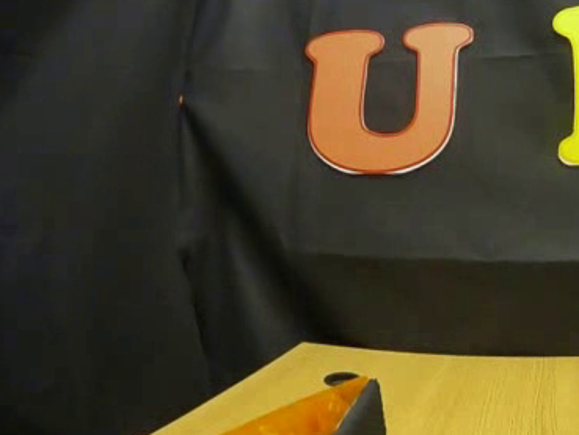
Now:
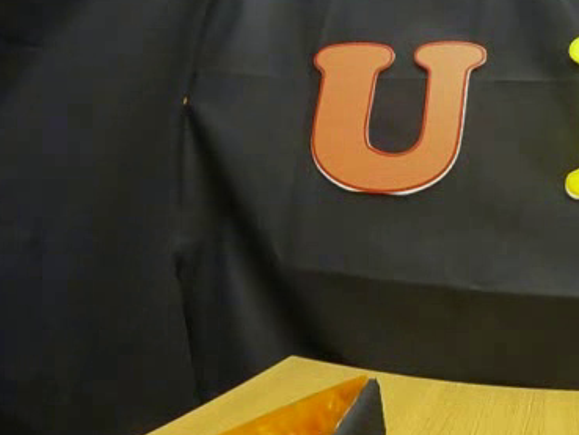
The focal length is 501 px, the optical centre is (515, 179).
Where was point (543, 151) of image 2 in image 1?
[535, 122]
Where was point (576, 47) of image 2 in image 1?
[559, 21]
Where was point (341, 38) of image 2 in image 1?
[330, 27]
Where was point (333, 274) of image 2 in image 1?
[338, 256]
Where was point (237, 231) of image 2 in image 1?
[241, 221]
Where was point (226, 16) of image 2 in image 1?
[216, 13]
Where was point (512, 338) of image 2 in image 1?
[518, 307]
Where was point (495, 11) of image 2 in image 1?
out of view
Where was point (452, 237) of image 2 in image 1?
[453, 212]
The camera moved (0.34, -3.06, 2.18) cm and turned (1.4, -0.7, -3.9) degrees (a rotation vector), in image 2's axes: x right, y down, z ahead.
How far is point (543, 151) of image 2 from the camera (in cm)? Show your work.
Match in image 1: (535, 122)
Lens distortion: too large to triangulate
Estimated depth: about 76.1 cm
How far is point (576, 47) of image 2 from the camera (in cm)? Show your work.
Match in image 1: (559, 21)
Lens distortion: too large to triangulate
Estimated depth: about 76.9 cm
